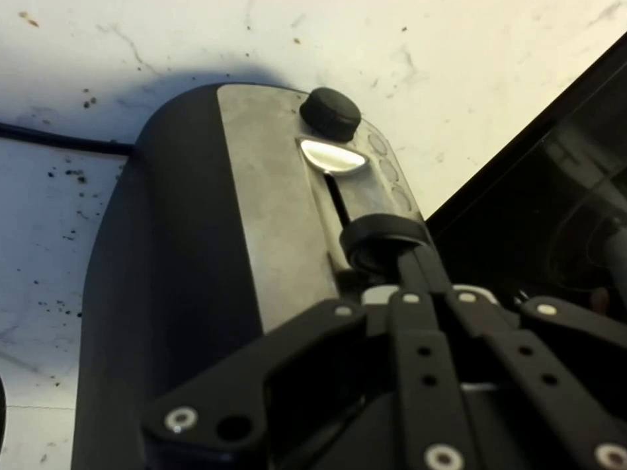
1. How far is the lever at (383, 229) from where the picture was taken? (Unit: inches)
About 6.9 inches.
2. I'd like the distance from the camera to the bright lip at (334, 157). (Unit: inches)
About 8.7 inches.
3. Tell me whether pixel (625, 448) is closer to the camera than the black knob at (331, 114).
Yes.
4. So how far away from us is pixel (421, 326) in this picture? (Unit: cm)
About 11.1 centimeters.
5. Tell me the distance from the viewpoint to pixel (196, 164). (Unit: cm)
About 20.0 centimeters.
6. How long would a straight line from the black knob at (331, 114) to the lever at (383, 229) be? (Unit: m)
About 0.075 meters.
